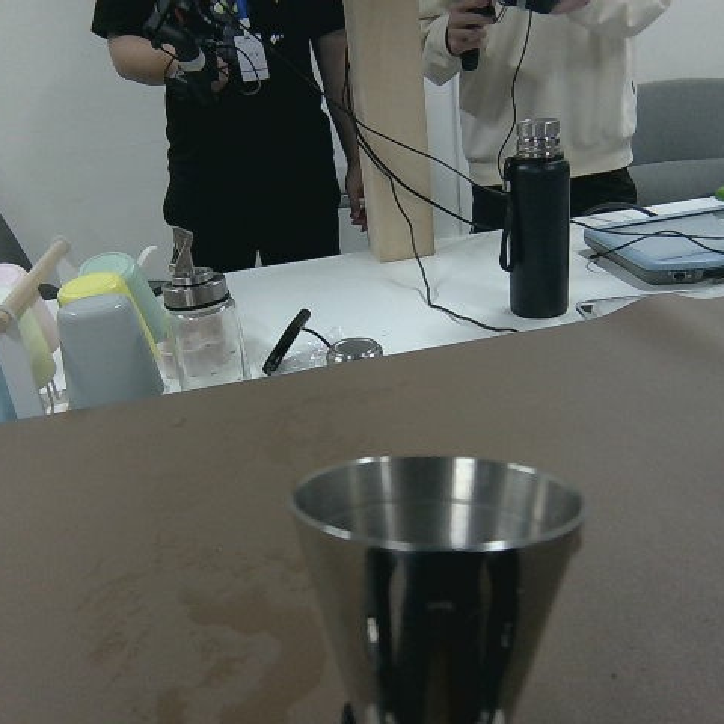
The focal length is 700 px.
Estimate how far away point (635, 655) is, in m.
0.27
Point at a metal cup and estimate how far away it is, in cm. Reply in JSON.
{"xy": [436, 557], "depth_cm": 17.1}
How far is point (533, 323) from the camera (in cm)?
84.5
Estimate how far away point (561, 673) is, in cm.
26.2
